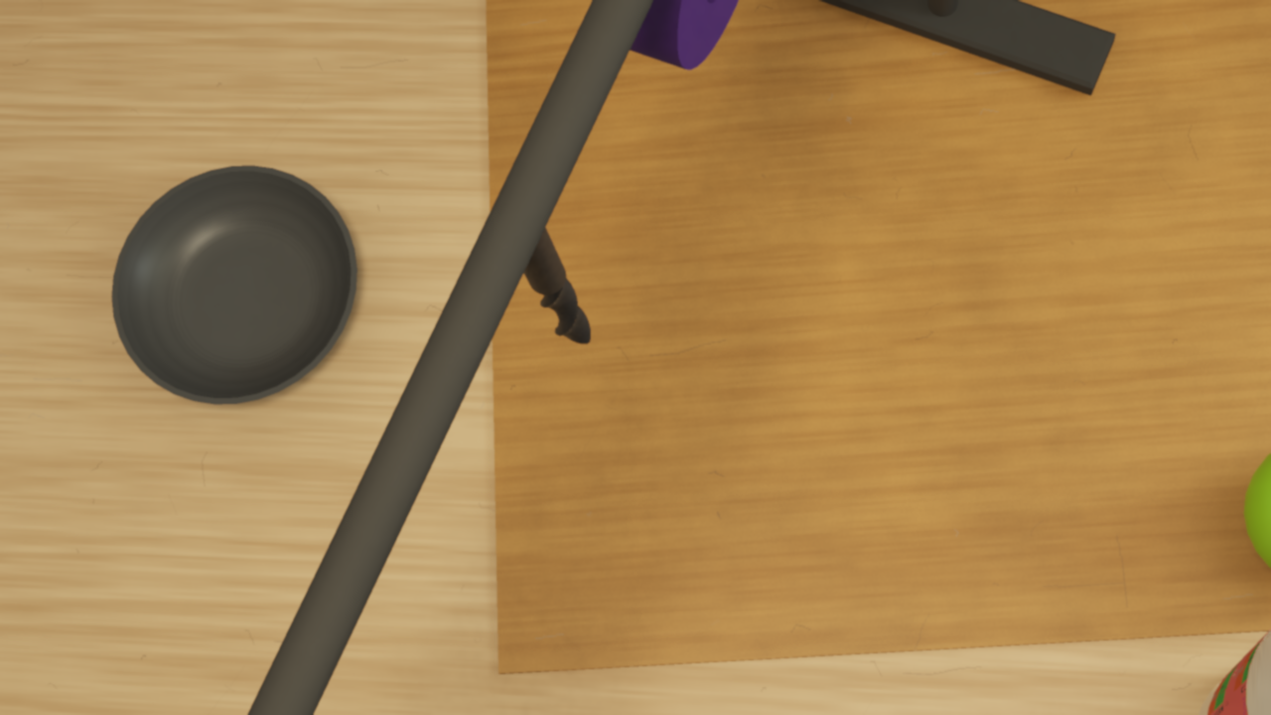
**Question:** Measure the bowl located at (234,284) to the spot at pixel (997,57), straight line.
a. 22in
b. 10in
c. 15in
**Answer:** c.

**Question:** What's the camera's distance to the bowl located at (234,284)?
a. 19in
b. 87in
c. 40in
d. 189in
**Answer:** c.

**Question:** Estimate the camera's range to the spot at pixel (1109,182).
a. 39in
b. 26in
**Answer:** a.

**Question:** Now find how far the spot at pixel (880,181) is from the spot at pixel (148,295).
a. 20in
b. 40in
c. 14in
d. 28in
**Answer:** c.

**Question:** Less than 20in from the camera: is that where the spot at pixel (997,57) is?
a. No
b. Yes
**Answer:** a.

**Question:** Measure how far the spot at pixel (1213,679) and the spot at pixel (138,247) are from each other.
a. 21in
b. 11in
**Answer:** a.

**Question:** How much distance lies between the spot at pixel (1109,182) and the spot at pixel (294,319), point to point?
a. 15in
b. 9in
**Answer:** a.

